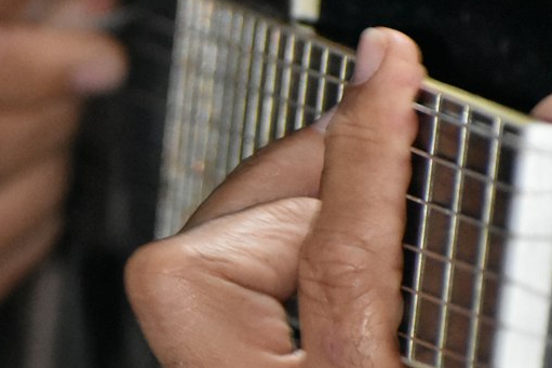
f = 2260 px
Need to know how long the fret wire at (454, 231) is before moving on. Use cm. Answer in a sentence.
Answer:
The maximum extent of the fret wire at (454, 231) is roughly 4.2 centimeters.
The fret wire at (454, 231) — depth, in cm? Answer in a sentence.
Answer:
The z-distance from the camera to the fret wire at (454, 231) is 38.9 centimeters.
